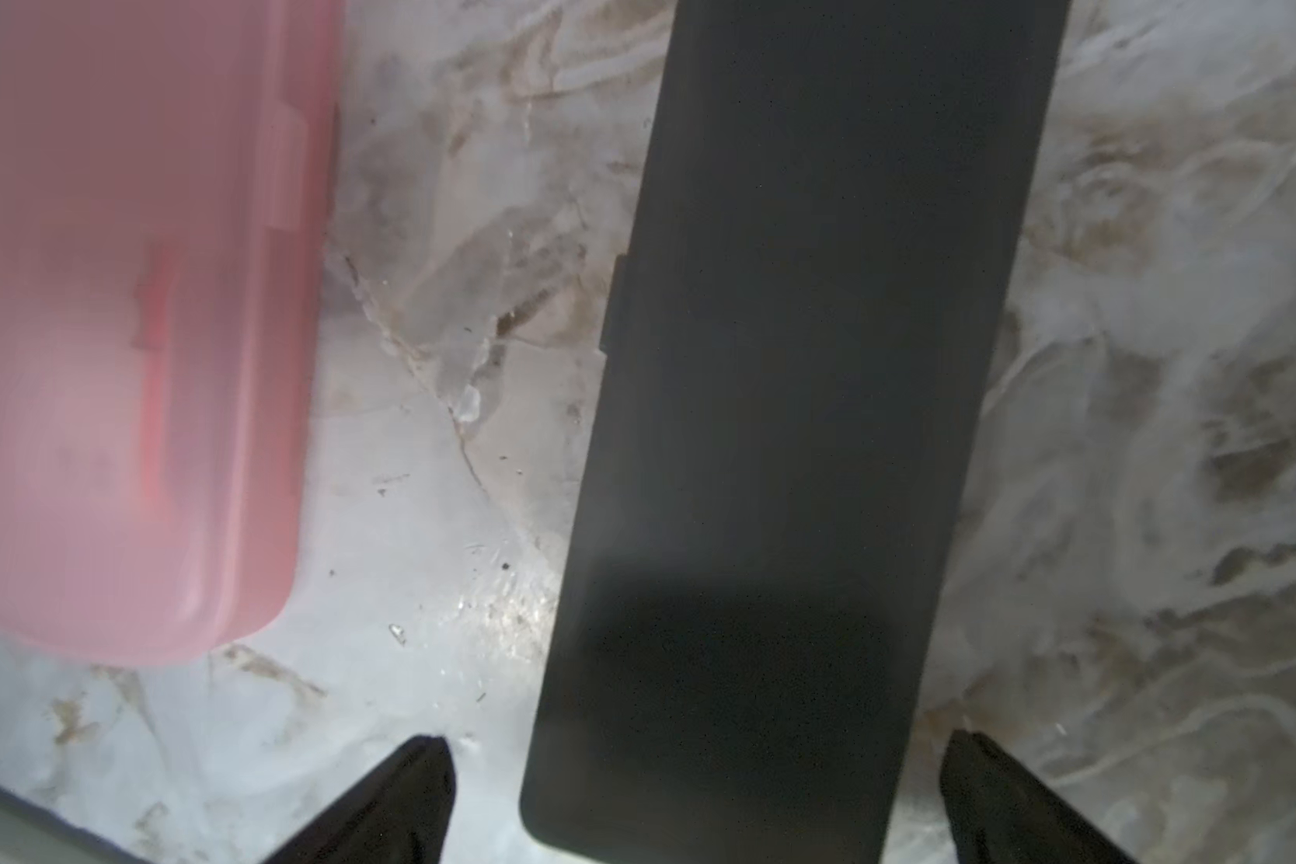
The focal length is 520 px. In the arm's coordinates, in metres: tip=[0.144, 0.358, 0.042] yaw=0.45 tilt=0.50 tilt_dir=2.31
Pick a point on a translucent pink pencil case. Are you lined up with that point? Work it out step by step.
Translucent pink pencil case: pixel (149, 189)
Where the gripper would land: (705, 760)
Offset right in the picture ≈ -0.125 m
Offset up in the picture ≈ 0.107 m
Picture right, in the arm's axes = (cos(yaw), sin(yaw)) = (cos(0.45), sin(0.45)) = (0.900, 0.435)
Picture up, in the arm's axes = (-sin(yaw), cos(yaw)) = (-0.435, 0.900)
Move = offset right * picture right + offset up * picture up = -0.125 * (0.900, 0.435) + 0.107 * (-0.435, 0.900) = (-0.159, 0.042) m
New position = tip + move = (0.144, 0.358) + (-0.159, 0.042) = (-0.015, 0.400) m
Distance to move = sqrt((-0.159)^2 + 0.042^2) = 0.164 m
Lined up (within 0.02 m)? 0.164 >= 0.02, so no
